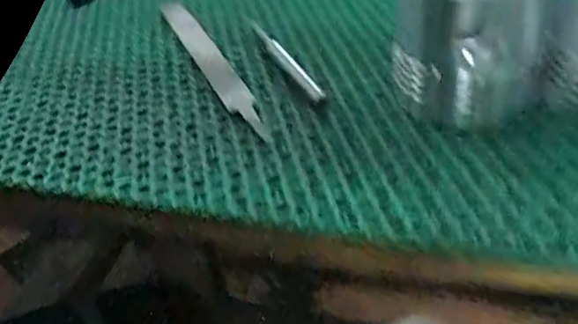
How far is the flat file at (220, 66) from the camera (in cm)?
42.7
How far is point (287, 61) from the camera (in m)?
0.41
